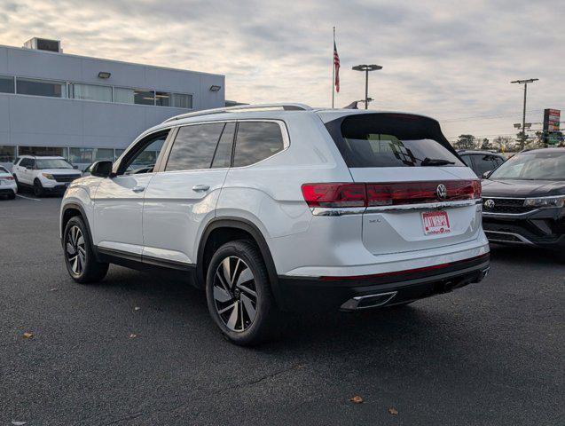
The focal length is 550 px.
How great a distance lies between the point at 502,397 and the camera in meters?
3.43

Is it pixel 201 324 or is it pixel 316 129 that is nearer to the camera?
pixel 316 129

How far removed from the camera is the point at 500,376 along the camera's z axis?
375cm

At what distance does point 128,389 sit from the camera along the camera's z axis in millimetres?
3525

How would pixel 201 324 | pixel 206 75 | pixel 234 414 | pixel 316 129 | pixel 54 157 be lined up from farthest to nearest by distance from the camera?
pixel 206 75, pixel 54 157, pixel 201 324, pixel 316 129, pixel 234 414

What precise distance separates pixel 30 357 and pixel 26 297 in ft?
6.14

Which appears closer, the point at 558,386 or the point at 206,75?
the point at 558,386

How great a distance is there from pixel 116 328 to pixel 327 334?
5.96 ft

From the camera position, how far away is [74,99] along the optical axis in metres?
29.4

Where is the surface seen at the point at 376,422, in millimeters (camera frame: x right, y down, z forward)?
(531, 1180, 3107)

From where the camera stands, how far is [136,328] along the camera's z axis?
4.76 meters

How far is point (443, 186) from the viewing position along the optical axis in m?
4.12

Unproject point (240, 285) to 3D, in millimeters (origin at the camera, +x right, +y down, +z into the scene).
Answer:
(-321, 557, 4238)

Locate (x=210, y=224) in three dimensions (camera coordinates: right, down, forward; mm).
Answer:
(-578, 96, 4426)

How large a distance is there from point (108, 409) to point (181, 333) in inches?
55.2

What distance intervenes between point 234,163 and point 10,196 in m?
19.6

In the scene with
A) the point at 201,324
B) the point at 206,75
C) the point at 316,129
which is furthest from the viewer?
the point at 206,75

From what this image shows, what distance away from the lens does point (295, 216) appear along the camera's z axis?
12.3 feet

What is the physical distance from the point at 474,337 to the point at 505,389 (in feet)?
3.35

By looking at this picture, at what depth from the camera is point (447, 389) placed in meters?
3.55

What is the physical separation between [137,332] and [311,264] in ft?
6.08

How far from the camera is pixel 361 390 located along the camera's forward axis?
3.53 m

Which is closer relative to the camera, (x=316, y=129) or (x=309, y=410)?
(x=309, y=410)
